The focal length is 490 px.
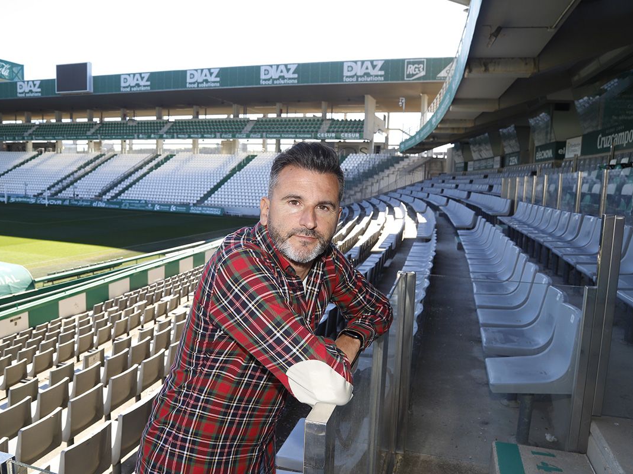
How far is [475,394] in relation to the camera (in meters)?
3.07

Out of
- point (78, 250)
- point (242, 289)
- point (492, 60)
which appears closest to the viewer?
point (242, 289)

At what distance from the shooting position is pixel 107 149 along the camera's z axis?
43.0m

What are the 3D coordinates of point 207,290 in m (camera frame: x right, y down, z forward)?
(-0.30, 0.15, 1.33)

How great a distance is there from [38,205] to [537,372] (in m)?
35.7

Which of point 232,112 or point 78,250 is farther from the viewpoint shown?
point 232,112

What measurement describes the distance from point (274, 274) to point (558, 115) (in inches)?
663

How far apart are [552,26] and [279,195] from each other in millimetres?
7452

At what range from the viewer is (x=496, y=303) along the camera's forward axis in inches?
131

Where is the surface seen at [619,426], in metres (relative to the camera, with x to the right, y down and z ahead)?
(1.43, 0.89, 2.34)

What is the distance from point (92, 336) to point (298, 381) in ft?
20.3

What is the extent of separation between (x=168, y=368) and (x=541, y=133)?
16327 millimetres

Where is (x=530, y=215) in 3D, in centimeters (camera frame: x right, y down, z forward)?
(377, -38, 874)

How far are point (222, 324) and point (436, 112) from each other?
16.4m

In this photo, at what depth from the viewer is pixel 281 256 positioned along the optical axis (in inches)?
56.7

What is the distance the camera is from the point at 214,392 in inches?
52.9

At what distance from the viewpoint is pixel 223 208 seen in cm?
2931

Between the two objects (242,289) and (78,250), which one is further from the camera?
(78,250)

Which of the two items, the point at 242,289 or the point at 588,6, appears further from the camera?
the point at 588,6

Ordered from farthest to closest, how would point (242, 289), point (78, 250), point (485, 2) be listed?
point (78, 250) → point (485, 2) → point (242, 289)

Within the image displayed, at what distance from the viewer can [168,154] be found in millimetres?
39278

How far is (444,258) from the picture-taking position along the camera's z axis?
25.8ft

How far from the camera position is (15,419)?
153 inches
